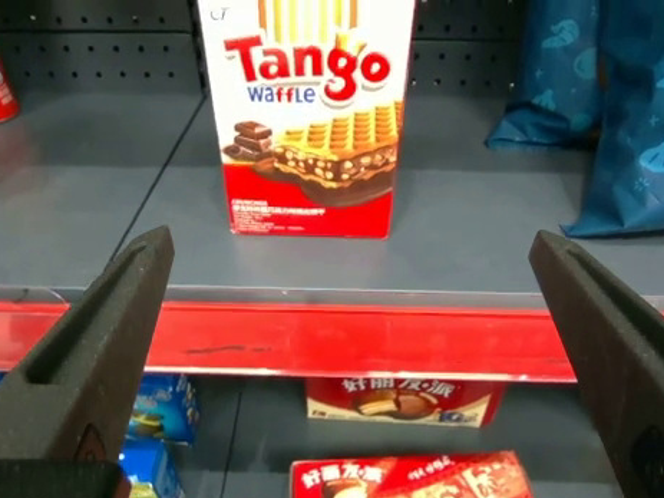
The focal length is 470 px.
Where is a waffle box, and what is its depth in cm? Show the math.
Pixel: (306, 116)
Opposite edges: (215, 119), (402, 119)
Apparent size = 402 - 215 = 187 px
Physical size ≈ 10.6 cm
Depth = focal length × physical size / apparent size = 470 × 10.6 / 187 = 26.6 cm
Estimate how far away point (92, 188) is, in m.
0.347
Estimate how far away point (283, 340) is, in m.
0.265
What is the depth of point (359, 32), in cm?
23.6
